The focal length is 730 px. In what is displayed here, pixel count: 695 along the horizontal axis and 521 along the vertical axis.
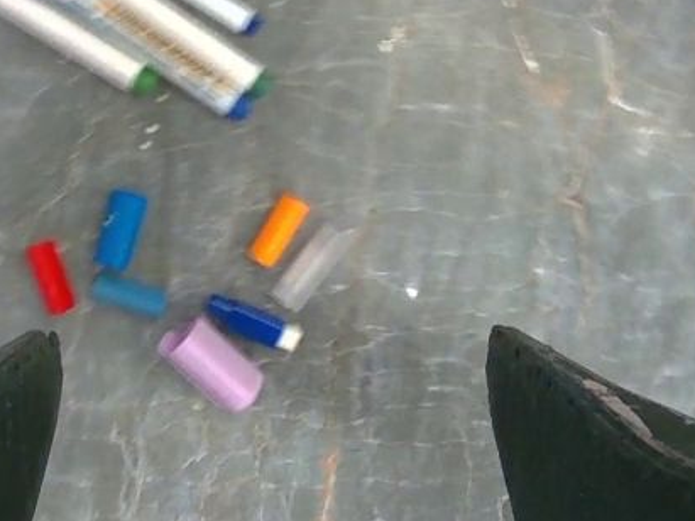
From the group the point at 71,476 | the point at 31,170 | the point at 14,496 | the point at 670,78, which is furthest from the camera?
the point at 670,78

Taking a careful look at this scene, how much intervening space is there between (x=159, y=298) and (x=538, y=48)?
19.4 centimetres

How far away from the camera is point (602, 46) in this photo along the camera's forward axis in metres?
0.33

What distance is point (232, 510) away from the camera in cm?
32.8

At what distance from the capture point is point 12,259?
0.30 m

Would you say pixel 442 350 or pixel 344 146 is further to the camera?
pixel 442 350

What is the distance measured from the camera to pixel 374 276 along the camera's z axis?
323mm

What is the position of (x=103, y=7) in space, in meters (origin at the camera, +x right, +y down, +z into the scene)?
(-0.096, -0.100, 0.279)

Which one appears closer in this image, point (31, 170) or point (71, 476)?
point (31, 170)

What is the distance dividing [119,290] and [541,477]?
0.22 m

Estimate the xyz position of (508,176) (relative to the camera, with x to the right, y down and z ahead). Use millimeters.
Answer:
(69, -37, 327)

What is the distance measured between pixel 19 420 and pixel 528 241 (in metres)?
0.25

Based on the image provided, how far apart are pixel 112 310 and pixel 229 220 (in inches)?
2.49

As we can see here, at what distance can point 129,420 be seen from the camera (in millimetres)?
314

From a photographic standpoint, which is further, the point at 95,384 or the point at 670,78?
the point at 670,78

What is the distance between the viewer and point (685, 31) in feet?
1.09

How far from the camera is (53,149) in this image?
0.29 metres

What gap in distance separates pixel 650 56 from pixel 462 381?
0.17m

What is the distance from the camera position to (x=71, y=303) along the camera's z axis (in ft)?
0.97

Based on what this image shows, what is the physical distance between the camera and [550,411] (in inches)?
4.58

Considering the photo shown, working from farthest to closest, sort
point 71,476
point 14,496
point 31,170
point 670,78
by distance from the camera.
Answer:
1. point 670,78
2. point 71,476
3. point 31,170
4. point 14,496

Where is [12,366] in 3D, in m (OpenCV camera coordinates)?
(-0.056, 0.018, 0.117)

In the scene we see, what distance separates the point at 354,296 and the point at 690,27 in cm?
18.8
